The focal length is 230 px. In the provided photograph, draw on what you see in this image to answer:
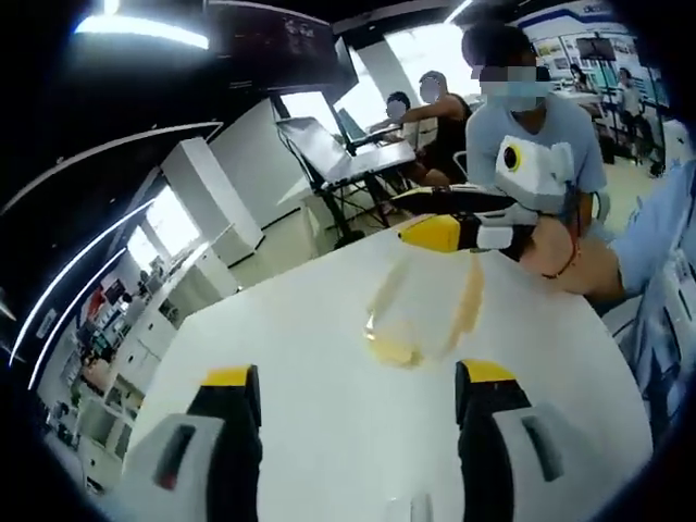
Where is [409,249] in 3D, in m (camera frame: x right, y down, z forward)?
(0.114, -0.020, 0.460)

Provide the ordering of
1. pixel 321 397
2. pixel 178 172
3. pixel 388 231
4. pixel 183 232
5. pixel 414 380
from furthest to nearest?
pixel 183 232
pixel 178 172
pixel 388 231
pixel 321 397
pixel 414 380

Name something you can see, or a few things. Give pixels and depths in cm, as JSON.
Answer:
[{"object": "white bench", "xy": [293, 326], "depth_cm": 43.4}]

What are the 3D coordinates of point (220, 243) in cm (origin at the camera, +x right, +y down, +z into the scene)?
(-254.1, -31.4, 383.7)

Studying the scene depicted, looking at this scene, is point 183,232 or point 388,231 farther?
point 183,232

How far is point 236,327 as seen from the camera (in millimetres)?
536

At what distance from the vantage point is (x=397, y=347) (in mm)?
292

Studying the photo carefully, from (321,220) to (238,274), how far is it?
1968mm

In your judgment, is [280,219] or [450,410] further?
[280,219]

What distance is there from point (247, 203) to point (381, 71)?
397.7 cm

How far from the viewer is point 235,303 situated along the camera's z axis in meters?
0.66

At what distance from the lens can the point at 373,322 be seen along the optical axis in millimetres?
349

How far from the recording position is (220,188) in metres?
3.69

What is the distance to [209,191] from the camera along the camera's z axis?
3392 millimetres

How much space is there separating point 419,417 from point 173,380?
703 mm

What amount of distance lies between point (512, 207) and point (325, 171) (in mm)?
515

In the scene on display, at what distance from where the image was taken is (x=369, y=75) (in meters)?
3.31

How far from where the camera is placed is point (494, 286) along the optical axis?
28.4cm
